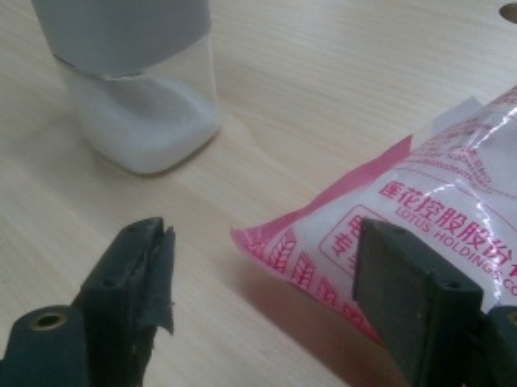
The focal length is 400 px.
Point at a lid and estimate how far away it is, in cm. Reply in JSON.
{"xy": [110, 37], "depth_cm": 16.9}
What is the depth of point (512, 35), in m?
0.32
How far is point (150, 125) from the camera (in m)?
0.22
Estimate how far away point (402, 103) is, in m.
0.27
